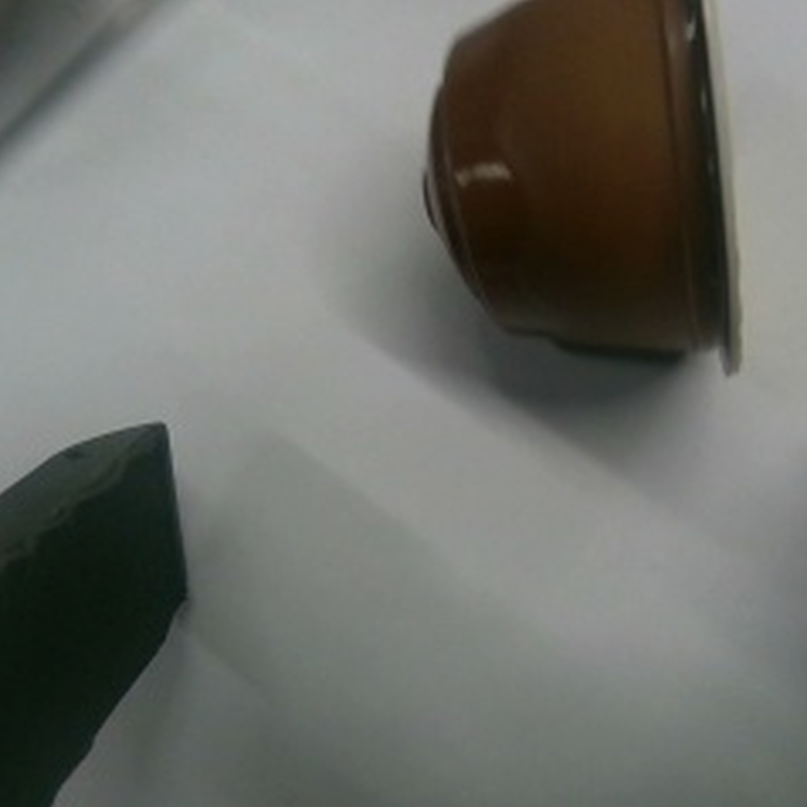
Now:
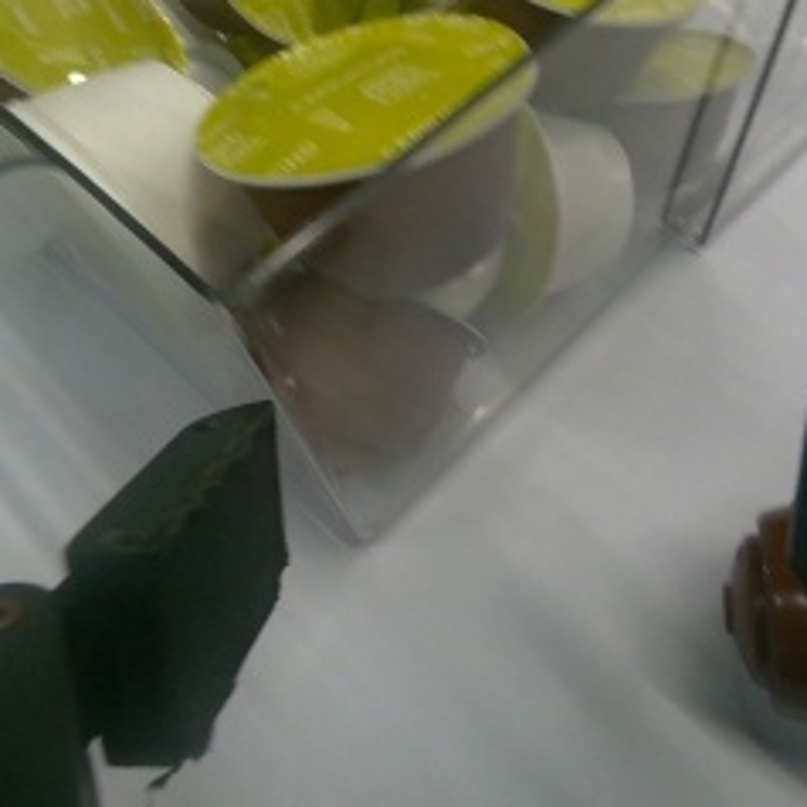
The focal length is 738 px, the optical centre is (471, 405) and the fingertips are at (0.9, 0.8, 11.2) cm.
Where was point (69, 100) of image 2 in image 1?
out of view
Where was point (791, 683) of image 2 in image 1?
[486, 266]
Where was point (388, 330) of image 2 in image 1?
out of view
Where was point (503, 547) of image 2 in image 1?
[155, 184]
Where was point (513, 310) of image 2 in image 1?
out of view
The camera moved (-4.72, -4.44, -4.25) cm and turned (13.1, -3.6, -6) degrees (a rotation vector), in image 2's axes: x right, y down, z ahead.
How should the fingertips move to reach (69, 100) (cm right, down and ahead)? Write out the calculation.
Match in image 1: out of view, so can't triangulate
Depth ≈ 12.0 cm
Right of the camera = (x - centre x) * depth / focal length = (69 - 471) * 12.0 / 738 = -6.5 cm
Down from the camera = (y - centre y) * depth / focal length = (100 - 405) * 12.0 / 738 = -5.0 cm
Offset = (right, down, depth) - fingertips = (-6.5, -5.0, 12.0) - (0.9, 0.8, 11.2) = (-7.4, -5.8, 0.8) cm
Between the fingers? no
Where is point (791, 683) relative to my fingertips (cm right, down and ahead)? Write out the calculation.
Match in image 1: (486, 266)
Lens distortion: small
With the camera's turn undone = (486, 266) rotated by (-13.1, 3.6, 6) degrees = (538, 441)
Disparity in x = 538 - 791 = -253 px
Pixels from centre = 538 - 471 = 67 px
Depth = (focal length * move right - pixels from centre * move ahead) / disparity = (738 * (-4.72) - 67 * (-4.25)) / (-253) = (-3483.36 - (-284.75)) / (-253) = -3198.61 / (-253) = 12.6 cm
Right of the camera = (x - centre x) * depth / focal length = (791 - 471) * 12.6 / 738 = 5.5 cm
Down from the camera = (y - centre y) * depth / focal length = (683 - 405) * 12.6 / 738 = 4.7 cm
Offset = (right, down, depth) - fingertips = (5.5, 4.7, 12.6) - (0.9, 0.8, 11.2) = (4.6, 3.9, 1.4) cm
Between the fingers? no
